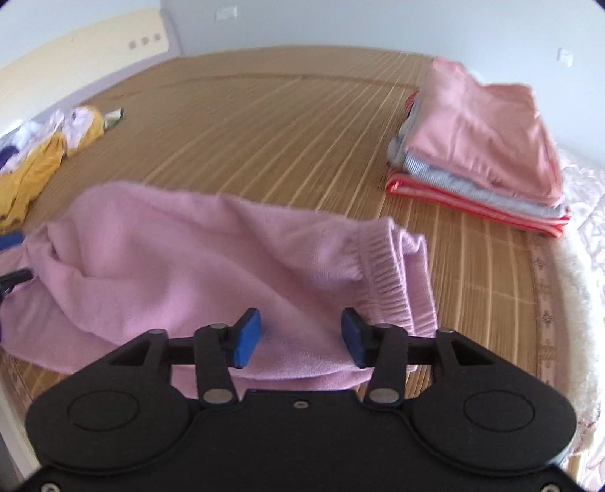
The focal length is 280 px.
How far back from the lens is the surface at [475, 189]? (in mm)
227 mm
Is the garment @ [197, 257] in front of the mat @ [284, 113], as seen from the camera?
yes
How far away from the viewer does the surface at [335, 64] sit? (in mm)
786 mm
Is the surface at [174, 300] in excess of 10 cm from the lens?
yes
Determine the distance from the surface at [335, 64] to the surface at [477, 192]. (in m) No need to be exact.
0.79 m
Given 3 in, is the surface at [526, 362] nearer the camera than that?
no
